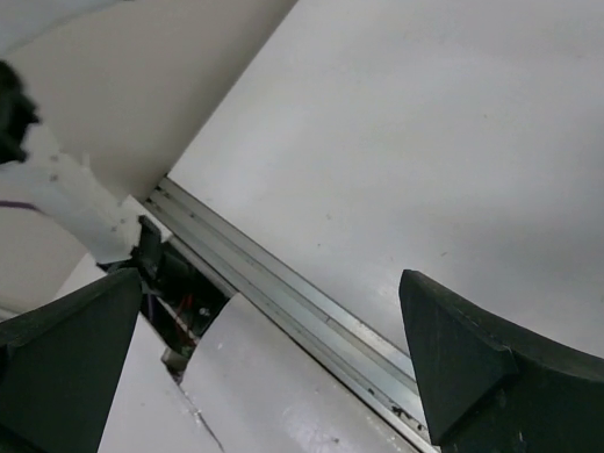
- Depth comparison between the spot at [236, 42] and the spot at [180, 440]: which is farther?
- the spot at [236, 42]
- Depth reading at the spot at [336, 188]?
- roughly 0.616 metres
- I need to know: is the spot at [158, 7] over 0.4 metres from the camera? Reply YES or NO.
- YES
